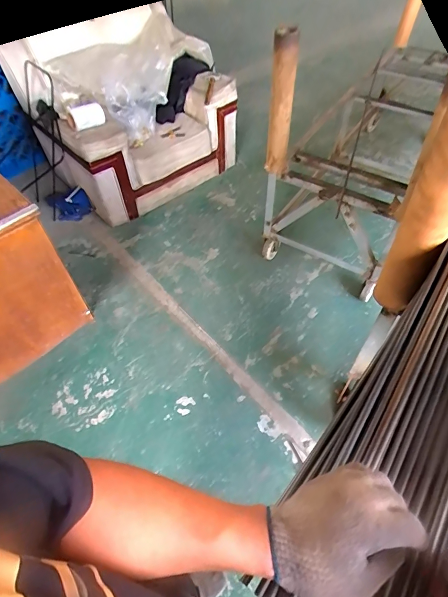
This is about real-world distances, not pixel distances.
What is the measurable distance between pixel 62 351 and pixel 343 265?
149.1cm

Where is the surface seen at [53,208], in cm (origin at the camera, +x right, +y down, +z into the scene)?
(-106.9, -56.8, 227.8)

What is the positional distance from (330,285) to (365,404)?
4.847 feet

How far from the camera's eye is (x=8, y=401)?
5.659 ft

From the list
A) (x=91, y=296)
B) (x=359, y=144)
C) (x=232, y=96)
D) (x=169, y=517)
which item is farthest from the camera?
(x=359, y=144)

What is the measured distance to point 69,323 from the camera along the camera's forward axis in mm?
1585

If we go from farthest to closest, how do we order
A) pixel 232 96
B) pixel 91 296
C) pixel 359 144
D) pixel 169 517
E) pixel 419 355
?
pixel 359 144 → pixel 232 96 → pixel 91 296 → pixel 419 355 → pixel 169 517

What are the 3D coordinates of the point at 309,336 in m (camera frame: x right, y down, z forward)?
(0.414, 0.181, 1.752)

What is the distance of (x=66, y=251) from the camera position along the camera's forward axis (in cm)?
211.7

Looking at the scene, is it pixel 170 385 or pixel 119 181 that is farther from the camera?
pixel 119 181

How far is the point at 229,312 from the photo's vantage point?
1807 millimetres

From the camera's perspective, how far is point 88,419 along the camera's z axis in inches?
59.85

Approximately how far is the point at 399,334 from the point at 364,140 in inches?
95.35

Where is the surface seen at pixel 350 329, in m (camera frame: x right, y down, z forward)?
(0.605, 0.149, 1.732)

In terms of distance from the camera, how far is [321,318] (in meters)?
1.805

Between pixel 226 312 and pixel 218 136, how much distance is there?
47.91 inches

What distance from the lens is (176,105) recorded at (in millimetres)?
2133

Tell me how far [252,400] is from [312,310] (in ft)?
1.872

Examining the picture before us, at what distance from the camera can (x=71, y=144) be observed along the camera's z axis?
1923 millimetres

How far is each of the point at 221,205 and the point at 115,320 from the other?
99.3 cm

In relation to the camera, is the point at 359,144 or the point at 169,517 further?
the point at 359,144

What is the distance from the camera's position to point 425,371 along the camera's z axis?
0.522 metres

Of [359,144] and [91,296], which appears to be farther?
[359,144]
